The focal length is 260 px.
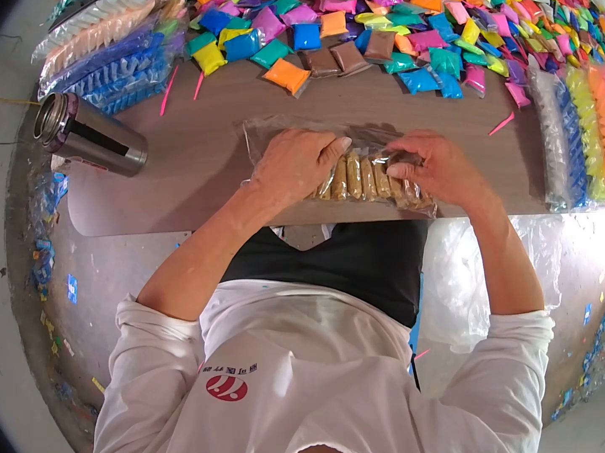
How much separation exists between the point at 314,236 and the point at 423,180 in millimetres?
726

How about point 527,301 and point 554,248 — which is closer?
point 527,301

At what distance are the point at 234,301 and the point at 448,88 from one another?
52.3cm

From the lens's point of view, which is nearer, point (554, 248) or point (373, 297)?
point (373, 297)

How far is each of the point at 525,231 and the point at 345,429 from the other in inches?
26.30

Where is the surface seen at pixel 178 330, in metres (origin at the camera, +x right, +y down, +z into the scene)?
(-0.149, 0.118, 0.260)

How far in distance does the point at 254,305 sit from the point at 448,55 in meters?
0.535

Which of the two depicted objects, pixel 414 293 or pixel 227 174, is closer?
pixel 227 174

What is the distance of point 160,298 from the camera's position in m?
0.258

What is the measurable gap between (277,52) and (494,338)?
0.555 meters

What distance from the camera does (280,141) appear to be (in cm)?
29.1

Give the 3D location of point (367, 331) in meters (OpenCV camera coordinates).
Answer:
(0.093, 0.156, 0.352)

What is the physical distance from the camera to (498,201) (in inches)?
9.48

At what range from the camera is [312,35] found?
36.6cm

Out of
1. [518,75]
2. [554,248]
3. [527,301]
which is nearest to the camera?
[527,301]

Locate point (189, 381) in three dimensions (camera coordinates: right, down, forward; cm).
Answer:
(-13.5, 17.2, 23.4)

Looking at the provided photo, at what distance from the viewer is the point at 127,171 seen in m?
0.371

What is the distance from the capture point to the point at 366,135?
0.359 metres

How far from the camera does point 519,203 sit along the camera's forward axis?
0.355 metres

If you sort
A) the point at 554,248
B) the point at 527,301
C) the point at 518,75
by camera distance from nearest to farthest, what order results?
the point at 527,301
the point at 518,75
the point at 554,248

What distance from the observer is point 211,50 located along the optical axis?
0.366 m

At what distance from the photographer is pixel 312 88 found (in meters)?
0.374

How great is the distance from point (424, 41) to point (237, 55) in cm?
32.8
